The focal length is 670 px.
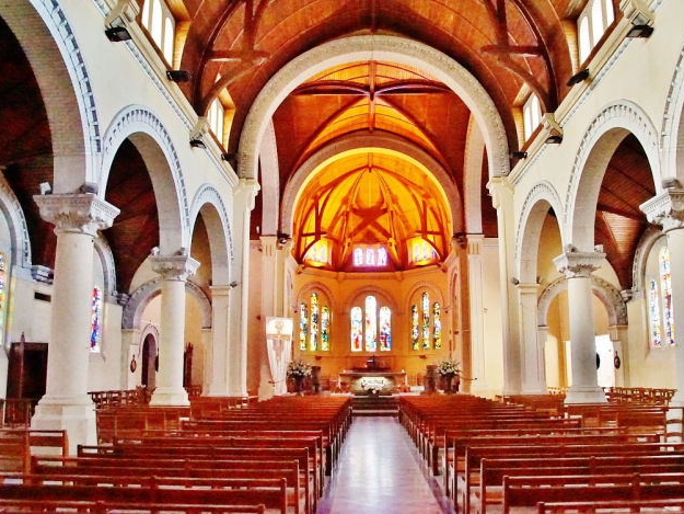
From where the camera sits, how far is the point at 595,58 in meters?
14.5

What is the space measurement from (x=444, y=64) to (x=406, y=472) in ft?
48.6

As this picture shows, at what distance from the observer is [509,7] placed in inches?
743

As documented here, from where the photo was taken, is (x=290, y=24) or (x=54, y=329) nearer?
(x=54, y=329)

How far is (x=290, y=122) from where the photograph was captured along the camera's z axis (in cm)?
2908

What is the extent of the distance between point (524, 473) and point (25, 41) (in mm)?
9174

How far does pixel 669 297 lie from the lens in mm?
23730

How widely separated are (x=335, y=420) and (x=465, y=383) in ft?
54.5

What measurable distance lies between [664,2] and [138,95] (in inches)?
392

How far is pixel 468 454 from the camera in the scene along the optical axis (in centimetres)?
707

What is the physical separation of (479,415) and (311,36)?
15053mm

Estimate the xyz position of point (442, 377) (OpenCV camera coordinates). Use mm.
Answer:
(4903, 5858, 32397)

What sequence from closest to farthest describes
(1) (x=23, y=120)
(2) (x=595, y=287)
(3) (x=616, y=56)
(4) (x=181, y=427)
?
(4) (x=181, y=427) → (3) (x=616, y=56) → (1) (x=23, y=120) → (2) (x=595, y=287)

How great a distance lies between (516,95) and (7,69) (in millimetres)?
14919

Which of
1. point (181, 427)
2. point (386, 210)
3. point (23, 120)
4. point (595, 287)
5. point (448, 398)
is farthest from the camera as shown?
point (386, 210)

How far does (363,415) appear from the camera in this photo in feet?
92.1

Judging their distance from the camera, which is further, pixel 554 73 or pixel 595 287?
pixel 595 287

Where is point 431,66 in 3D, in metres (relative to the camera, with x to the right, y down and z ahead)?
(3.02, -6.39, 22.37)

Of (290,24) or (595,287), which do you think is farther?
(595,287)

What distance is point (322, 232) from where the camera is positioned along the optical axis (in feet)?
122

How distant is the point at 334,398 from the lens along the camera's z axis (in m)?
21.5

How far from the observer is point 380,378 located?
33.3m

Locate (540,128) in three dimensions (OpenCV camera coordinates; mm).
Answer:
(5764, -3725, 19287)
